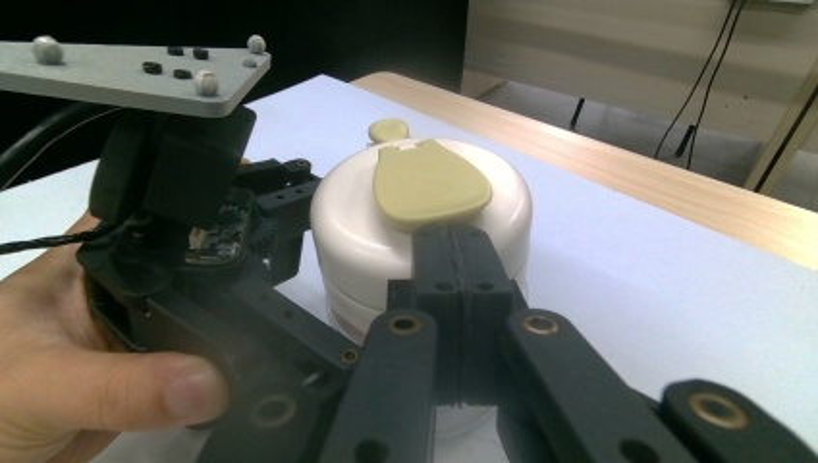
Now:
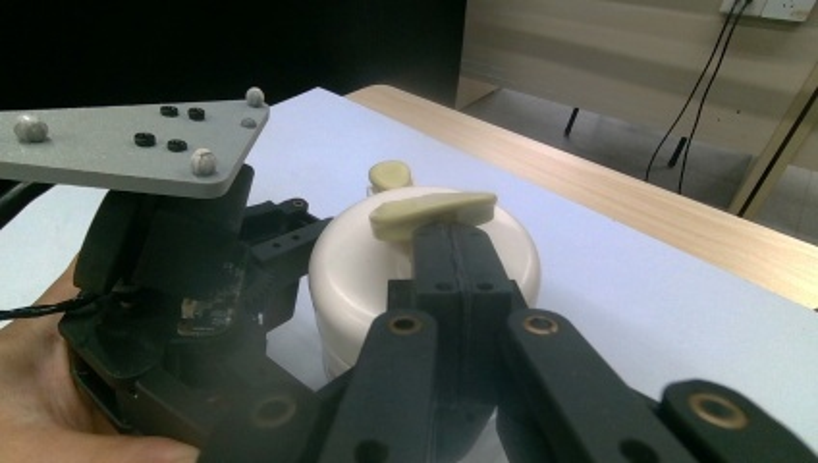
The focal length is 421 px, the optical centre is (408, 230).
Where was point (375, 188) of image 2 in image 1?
[374, 143]
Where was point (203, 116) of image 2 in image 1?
[207, 57]
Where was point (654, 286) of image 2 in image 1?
[654, 250]
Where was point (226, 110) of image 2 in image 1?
[229, 55]
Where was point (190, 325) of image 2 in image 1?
[197, 254]
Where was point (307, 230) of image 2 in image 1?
[310, 186]
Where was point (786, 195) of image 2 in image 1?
[796, 182]
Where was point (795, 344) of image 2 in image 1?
[794, 301]
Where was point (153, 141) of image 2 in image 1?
[160, 70]
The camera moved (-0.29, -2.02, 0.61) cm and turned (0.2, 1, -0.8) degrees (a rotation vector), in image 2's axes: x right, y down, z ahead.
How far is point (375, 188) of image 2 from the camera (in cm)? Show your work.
Same point in image 1: (374, 143)
Lens distortion: small
Corrected for the turn = (374, 143) rotated by (-0.2, -1, 0.8) degrees = (368, 144)
Disparity in y = 144 - 188 = -44 px
Pixels from centre = 144 - 230 = -86 px
Depth = (focal length · move down - pixels from centre · move ahead) / disparity = (421 · (-2.02) - (-86) · 0.61) / (-44) = (-850.42 - (-52.46)) / (-44) = -797.96 / (-44) = 18.1 cm
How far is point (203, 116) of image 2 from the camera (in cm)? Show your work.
Same point in image 1: (207, 57)
Lens distortion: small
Corrected for the turn = (207, 57) rotated by (-0.2, -1, 0.8) degrees = (201, 54)
Disparity in y = 54 - 116 = -62 px
Pixels from centre = 54 - 230 = -176 px
Depth = (focal length · move down - pixels from centre · move ahead) / disparity = (421 · (-2.02) - (-176) · 0.61) / (-62) = (-850.42 - (-107.36)) / (-62) = -743.06 / (-62) = 12.0 cm
